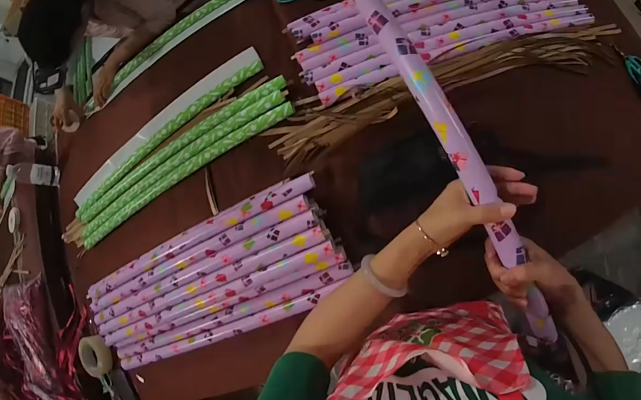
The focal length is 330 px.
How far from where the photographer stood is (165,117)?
0.735 m

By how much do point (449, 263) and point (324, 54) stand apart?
0.531 meters

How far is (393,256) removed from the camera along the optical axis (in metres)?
0.361

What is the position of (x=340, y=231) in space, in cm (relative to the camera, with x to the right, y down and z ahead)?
(3.8, 5.9, 61.7)

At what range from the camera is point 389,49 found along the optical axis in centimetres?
31.7

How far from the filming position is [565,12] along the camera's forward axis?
20.86 inches

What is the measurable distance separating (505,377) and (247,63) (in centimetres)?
74.2

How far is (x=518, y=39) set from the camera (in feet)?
1.814

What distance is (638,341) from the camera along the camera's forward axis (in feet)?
1.839

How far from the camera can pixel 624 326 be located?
23.16 inches

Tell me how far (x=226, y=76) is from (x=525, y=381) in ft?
2.519

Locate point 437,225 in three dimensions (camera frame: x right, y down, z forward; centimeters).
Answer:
(12.5, 2.7, 33.8)

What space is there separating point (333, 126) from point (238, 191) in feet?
0.794

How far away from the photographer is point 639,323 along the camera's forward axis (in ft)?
1.900

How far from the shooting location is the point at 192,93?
724 mm

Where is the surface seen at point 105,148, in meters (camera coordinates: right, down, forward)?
(-0.634, -0.155, 0.802)

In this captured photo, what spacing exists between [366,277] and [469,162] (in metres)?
0.174

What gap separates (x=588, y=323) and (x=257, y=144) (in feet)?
2.201
